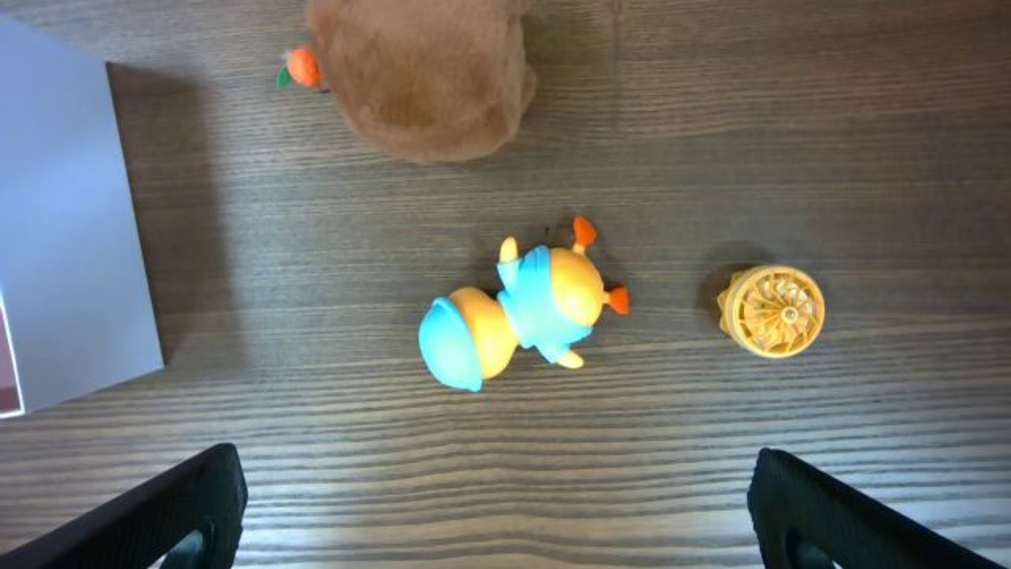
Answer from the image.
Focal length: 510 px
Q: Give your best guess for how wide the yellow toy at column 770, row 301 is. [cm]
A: Close to 5.2 cm.
